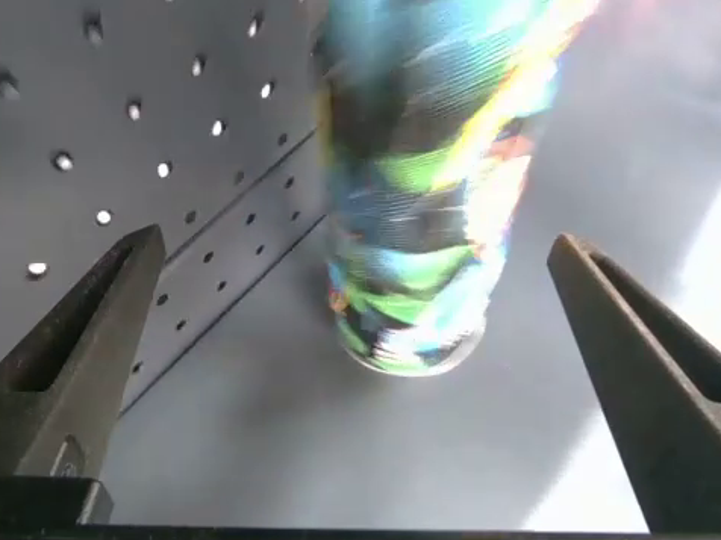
whether point (9, 453) is farther from the viewer than point (465, 191)
(Y/N)
Answer:
N.
From where this photo was taken, how far away is point (647, 371)? Give it in inches. No need to be exact.
Answer:
~4 inches.
Which object, point (696, 133) or point (426, 335), has more distance to the camera?
Answer:
Point (696, 133).
how far away is point (479, 516) from the camera in this shot
Give it in inches. No need to be exact.
Answer:
~7 inches.
